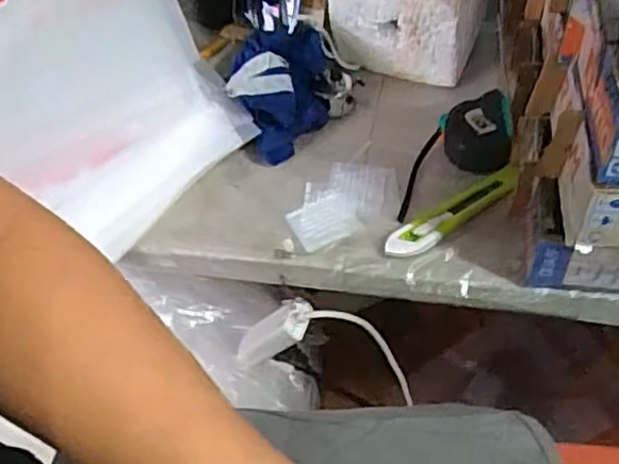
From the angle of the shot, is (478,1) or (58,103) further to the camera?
(478,1)

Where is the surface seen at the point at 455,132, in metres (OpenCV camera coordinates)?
(0.148, -0.101, 0.675)

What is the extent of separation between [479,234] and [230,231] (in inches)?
9.50

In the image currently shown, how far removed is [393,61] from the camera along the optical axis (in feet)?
2.487

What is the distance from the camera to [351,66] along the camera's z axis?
78.5 centimetres

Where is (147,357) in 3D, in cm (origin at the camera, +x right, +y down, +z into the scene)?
(-7.8, 6.1, 34.8)

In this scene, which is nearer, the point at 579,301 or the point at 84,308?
the point at 84,308

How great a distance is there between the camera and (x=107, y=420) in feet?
1.075

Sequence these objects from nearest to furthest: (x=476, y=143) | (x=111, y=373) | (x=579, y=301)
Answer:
(x=111, y=373), (x=579, y=301), (x=476, y=143)

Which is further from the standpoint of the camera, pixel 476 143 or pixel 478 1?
pixel 478 1

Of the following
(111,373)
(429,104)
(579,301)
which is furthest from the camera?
(429,104)

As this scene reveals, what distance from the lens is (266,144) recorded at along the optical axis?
72.0cm

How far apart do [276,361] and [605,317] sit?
367 mm

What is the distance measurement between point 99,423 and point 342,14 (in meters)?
0.541

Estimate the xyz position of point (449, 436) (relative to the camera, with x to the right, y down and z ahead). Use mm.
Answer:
(81, 119, 389)

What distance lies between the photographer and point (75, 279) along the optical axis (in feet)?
1.143

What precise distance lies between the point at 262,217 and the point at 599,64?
0.354 m

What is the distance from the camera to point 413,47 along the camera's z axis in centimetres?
72.8

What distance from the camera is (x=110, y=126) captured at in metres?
0.704

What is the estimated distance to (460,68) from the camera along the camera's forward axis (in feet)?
2.444

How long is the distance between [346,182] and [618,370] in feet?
3.128

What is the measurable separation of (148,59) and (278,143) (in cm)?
14.8

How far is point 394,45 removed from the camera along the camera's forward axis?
0.742 m
